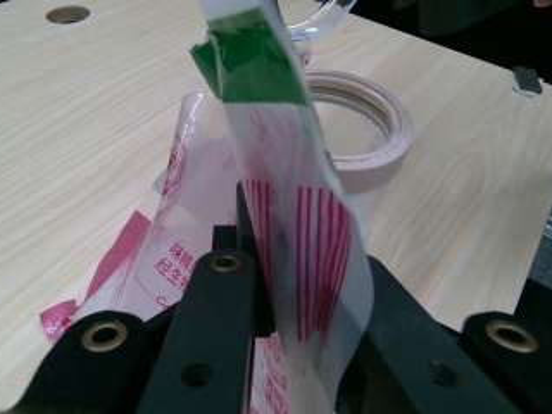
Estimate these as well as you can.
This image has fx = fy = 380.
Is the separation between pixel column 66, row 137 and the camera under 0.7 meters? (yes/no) Yes
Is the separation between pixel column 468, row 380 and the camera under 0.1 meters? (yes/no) Yes
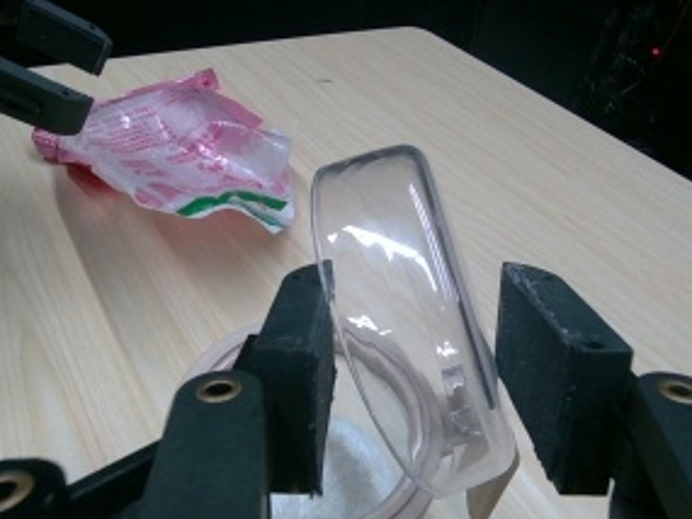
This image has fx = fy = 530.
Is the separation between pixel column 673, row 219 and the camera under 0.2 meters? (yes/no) No
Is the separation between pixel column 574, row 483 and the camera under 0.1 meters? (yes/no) Yes
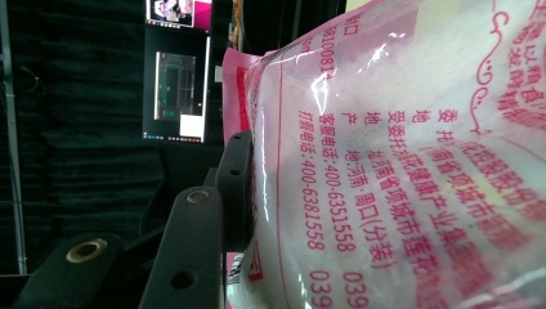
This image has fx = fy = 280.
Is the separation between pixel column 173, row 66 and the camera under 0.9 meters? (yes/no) No
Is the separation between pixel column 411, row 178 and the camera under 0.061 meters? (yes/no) No
